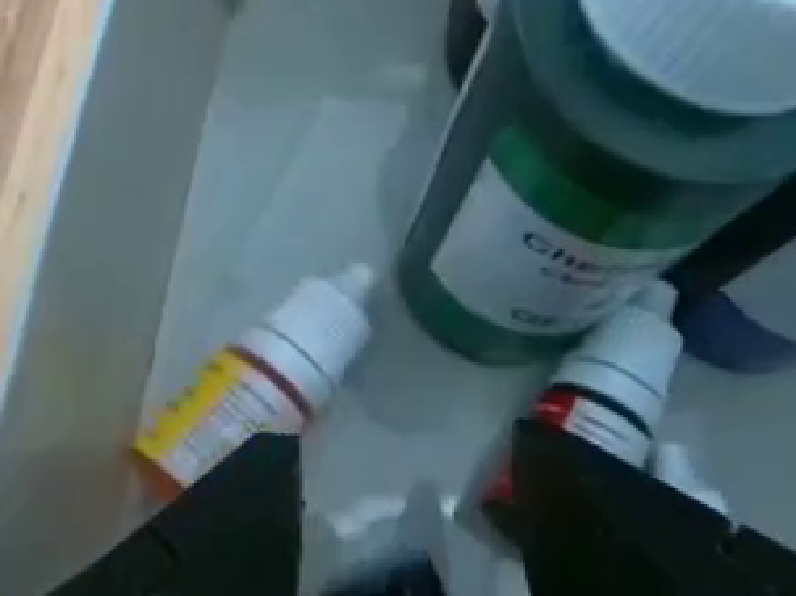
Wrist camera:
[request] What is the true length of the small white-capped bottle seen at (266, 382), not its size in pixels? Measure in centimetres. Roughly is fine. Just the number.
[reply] 4
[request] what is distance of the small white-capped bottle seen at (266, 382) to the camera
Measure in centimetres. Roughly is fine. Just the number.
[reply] 13
